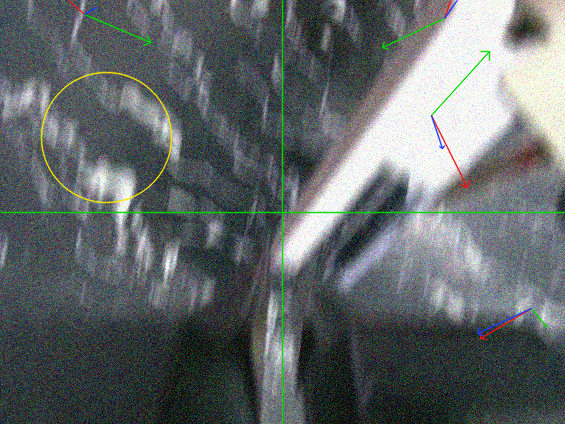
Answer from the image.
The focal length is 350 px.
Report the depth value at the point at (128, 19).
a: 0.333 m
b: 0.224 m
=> b
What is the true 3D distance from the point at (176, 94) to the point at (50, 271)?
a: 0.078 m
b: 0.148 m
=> b
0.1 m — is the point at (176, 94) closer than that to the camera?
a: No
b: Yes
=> a
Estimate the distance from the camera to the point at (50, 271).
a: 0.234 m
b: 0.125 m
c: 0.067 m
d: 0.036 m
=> a
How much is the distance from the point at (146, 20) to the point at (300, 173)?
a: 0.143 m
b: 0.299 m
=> a
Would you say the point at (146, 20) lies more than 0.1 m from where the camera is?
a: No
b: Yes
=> b
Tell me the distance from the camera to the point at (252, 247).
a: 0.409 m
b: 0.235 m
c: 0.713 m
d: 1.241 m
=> b
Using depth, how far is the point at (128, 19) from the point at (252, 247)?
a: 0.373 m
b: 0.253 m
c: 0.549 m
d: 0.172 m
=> d
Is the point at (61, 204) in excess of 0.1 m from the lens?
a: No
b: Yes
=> b
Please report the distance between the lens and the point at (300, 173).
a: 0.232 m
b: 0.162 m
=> a
